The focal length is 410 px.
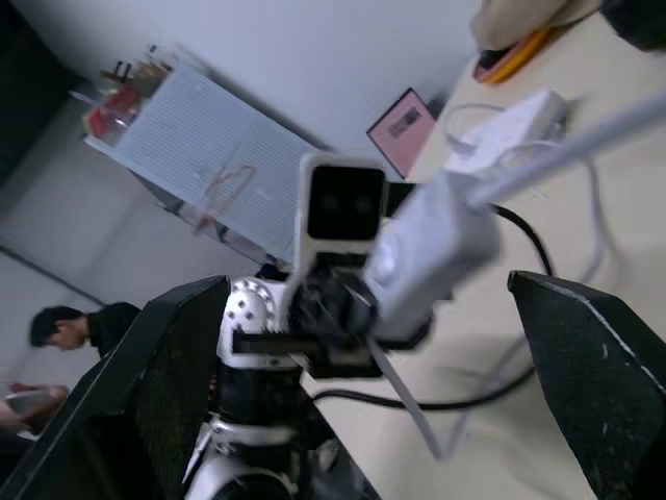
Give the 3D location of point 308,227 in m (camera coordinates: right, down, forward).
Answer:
(-0.011, -0.012, 0.227)

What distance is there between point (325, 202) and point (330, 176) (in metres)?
0.014

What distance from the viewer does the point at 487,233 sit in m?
0.093

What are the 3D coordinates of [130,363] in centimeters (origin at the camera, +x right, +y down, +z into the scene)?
(-3.0, 1.7, 6.2)

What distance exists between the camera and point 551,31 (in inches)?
25.21

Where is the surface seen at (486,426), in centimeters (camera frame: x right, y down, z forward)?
(11.9, 13.2, 30.4)

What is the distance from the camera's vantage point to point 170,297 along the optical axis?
0.078m

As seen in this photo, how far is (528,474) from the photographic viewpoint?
10.09 inches

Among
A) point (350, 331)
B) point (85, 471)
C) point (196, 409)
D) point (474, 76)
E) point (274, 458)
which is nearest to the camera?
point (85, 471)

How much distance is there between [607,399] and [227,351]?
244mm

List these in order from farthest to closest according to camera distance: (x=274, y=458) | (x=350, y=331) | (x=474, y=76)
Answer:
(x=474, y=76) > (x=274, y=458) > (x=350, y=331)

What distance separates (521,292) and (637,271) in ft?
0.798

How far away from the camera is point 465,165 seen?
58.1 cm

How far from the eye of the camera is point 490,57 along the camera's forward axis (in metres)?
0.746

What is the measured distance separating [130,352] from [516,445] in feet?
0.946

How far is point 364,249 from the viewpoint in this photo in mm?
233

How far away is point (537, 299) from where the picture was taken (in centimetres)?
9.0

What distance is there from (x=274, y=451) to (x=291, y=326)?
0.124 meters

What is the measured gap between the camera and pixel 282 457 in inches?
11.16

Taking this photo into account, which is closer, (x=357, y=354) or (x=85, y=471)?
(x=85, y=471)

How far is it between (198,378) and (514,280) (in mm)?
75

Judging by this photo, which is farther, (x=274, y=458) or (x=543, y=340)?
(x=274, y=458)

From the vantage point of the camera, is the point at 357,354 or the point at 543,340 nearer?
the point at 543,340
